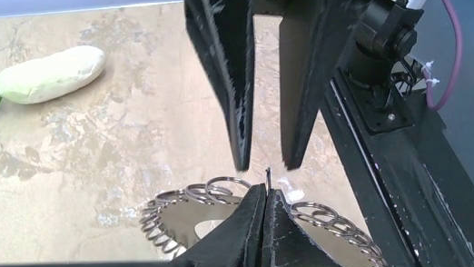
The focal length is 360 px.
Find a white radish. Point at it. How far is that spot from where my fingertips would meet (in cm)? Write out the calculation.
Where the fingertips would meet: pixel (266, 194), depth ≈ 14.8 cm
White radish: pixel (39, 79), depth ≈ 43.4 cm
Ahead = object depth - fingertip depth = 43.4 - 14.8 = 28.6 cm
Right of the fingertips ≈ -29.8 cm
Down from the fingertips ≈ -9.5 cm
Straight-line distance = √(ahead² + right² + down²) = √(28.6² + (-29.8)² + (-9.5)²) = 42.4 cm
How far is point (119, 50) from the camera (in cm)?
53.4
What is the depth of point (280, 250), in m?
0.083
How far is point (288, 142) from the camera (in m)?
0.161
